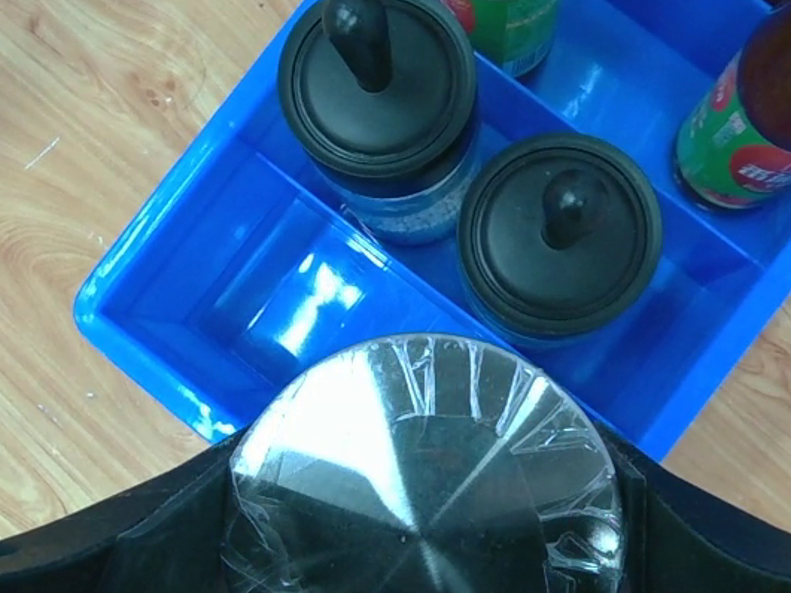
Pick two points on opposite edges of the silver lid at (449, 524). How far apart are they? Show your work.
Physical span: about 6.5 cm
Opposite edges: (230, 524), (623, 524)
Apparent span = 623 - 230 = 393 px
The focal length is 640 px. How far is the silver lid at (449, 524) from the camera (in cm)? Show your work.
Distance = focal length * physical span / apparent span = 640 * 6.5 / 393 = 10.6 cm
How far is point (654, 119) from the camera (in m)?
0.30
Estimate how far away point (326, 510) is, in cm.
10.6
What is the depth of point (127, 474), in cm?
31.1
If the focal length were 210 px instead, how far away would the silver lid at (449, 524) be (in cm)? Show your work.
Distance = focal length * physical span / apparent span = 210 * 6.5 / 393 = 3.5 cm
